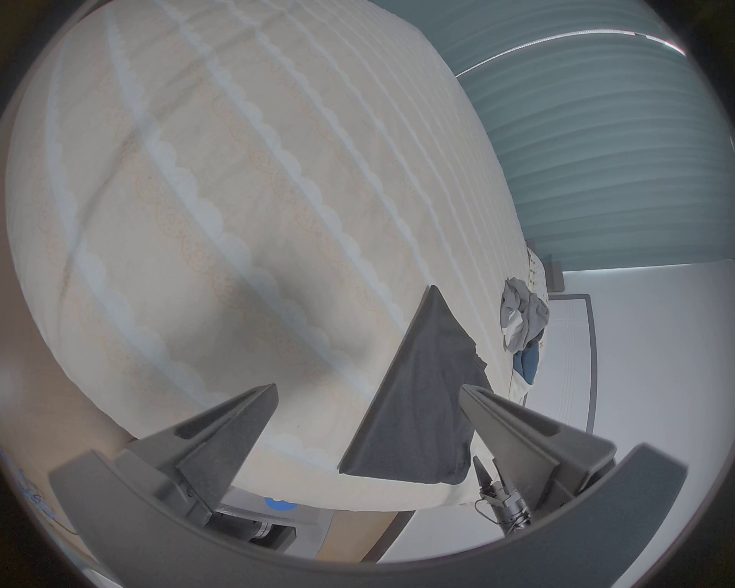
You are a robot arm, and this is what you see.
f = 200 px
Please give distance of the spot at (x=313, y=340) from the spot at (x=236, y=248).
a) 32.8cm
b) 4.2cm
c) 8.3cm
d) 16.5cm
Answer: c)
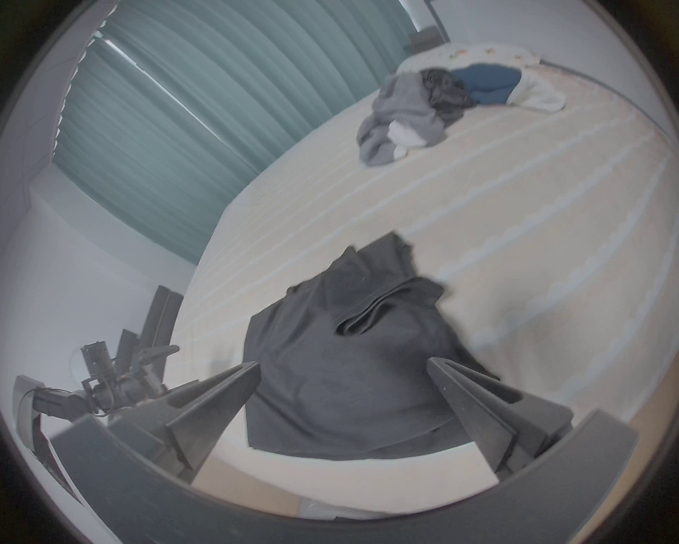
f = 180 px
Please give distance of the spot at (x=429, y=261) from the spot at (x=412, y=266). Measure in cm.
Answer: 2.0cm
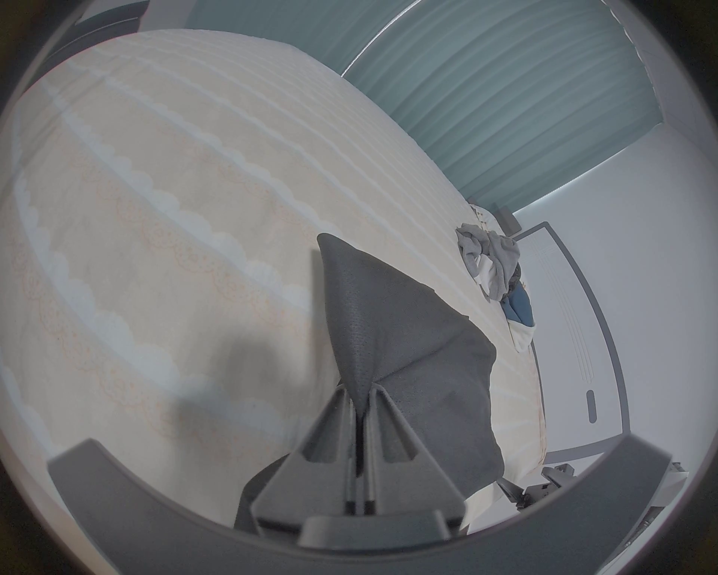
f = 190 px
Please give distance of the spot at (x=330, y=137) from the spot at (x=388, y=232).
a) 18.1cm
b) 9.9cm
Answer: a)
